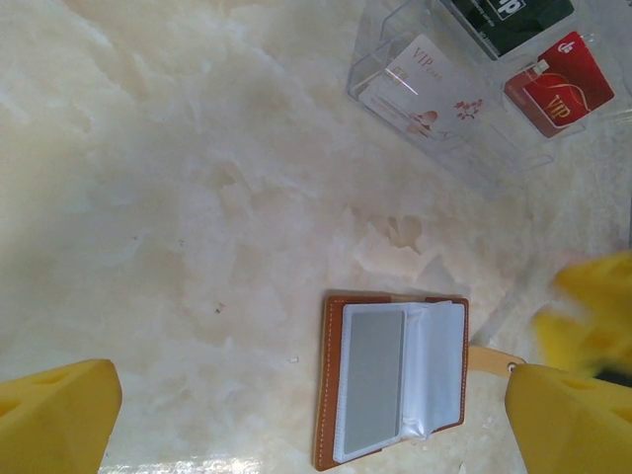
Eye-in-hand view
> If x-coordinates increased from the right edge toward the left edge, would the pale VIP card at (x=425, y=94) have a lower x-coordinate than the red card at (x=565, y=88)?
no
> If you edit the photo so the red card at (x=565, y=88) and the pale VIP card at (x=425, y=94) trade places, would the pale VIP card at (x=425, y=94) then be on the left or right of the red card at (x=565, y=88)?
right
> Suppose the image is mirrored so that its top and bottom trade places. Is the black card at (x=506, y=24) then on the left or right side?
right
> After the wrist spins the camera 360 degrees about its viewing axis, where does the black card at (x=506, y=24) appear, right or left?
right
